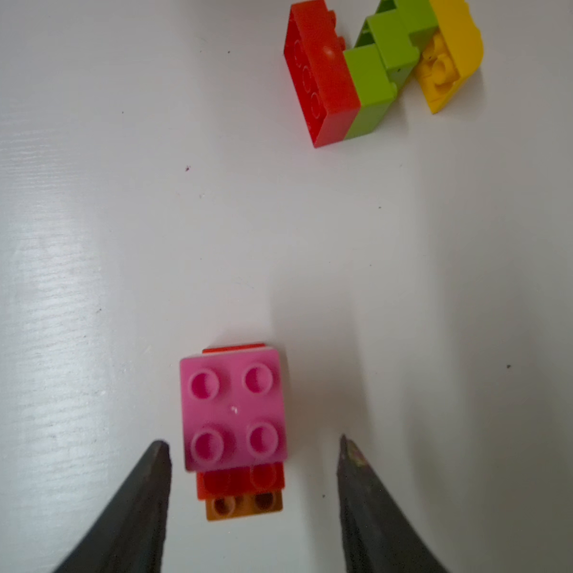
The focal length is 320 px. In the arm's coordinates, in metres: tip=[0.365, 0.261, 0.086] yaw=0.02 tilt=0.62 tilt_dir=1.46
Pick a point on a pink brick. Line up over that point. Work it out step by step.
Pink brick: pixel (235, 417)
Spot straight below the gripper: (246, 444)
Gap right in the picture ~ -0.004 m
Gap up in the picture ~ 0.008 m
Picture right, in the arm's axes = (cos(yaw), sin(yaw)) = (cos(0.02), sin(0.02)) = (1.000, 0.020)
Picture up, in the arm's axes = (-sin(yaw), cos(yaw)) = (-0.020, 1.000)
Move = gap right * picture right + gap up * picture up = -0.004 * (1.000, 0.020) + 0.008 * (-0.020, 1.000) = (-0.004, 0.008) m
New position = tip + move = (0.365, 0.261) + (-0.004, 0.008) = (0.361, 0.269) m
Distance to move = sqrt((-0.004)**2 + 0.008**2) = 0.009 m
Lined up already (within 0.02 m)? 0.009 < 0.02, so yes
